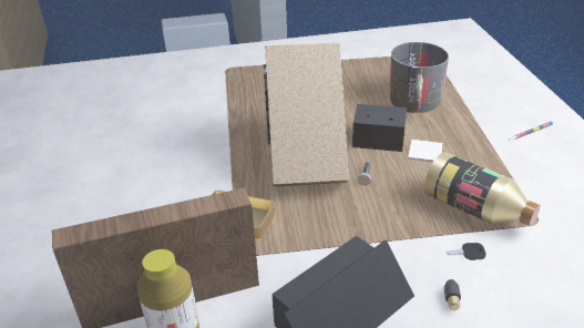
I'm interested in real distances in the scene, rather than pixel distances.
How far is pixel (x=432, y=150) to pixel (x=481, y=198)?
17.2 centimetres

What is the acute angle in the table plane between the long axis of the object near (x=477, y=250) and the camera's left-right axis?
1°

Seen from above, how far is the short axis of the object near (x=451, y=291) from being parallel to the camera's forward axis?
85°

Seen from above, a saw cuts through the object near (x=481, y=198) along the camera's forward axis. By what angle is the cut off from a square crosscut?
41°

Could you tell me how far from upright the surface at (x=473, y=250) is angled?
90°

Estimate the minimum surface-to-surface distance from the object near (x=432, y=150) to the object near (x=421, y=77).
5.3 centimetres

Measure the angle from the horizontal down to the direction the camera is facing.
36°

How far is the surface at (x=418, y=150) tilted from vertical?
90°

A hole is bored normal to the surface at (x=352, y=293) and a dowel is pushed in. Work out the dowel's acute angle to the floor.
40°

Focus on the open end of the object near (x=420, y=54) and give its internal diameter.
8.7 centimetres

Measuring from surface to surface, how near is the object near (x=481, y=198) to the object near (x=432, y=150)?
4.7 centimetres

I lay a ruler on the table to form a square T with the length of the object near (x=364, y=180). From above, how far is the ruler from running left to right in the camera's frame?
14°

